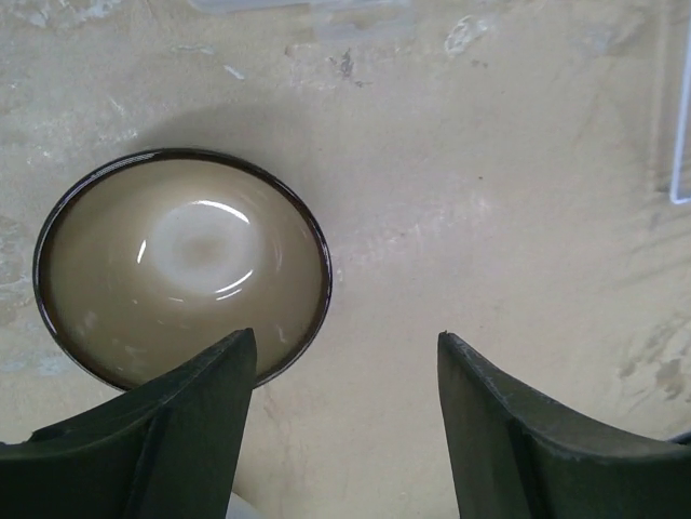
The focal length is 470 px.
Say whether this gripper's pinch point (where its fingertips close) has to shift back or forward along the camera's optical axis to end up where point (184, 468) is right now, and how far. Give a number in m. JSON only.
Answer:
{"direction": "back", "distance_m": 0.059}

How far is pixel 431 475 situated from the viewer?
357 millimetres

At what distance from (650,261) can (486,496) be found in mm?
307

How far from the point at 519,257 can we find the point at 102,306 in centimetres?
23.5

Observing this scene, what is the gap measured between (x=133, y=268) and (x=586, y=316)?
0.976 feet

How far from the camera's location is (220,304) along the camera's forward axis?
25.1 centimetres

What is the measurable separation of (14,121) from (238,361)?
0.537 feet

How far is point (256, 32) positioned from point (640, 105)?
226 mm

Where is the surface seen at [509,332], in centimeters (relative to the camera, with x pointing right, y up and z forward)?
(11.4, -5.1, 31.7)

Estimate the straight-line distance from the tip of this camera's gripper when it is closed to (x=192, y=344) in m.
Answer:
0.114

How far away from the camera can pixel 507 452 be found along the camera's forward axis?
0.073 meters

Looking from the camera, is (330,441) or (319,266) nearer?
(319,266)

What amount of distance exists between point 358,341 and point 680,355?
0.930 ft

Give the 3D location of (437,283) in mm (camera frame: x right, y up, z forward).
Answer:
(58, -15, 288)

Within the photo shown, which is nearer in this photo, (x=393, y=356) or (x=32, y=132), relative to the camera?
(x=32, y=132)

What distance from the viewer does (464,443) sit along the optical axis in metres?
0.103

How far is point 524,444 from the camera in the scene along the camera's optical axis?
6.6 centimetres

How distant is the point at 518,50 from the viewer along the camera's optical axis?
0.791 ft

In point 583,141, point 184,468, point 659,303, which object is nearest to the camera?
point 184,468

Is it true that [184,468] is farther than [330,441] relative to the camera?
No

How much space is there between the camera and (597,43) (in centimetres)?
24.9

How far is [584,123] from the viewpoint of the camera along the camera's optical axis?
0.876 ft

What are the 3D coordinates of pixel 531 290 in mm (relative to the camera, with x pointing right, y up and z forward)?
(126, -21, 307)

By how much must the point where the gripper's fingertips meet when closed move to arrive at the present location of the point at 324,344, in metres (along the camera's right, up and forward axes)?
(-0.013, -0.027, 0.138)

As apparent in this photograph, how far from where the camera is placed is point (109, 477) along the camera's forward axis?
0.064 m

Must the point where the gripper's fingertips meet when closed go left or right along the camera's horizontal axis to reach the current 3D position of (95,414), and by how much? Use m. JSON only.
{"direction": "left", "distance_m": 0.045}

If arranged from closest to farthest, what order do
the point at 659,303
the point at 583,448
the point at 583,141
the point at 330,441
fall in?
1. the point at 583,448
2. the point at 583,141
3. the point at 330,441
4. the point at 659,303
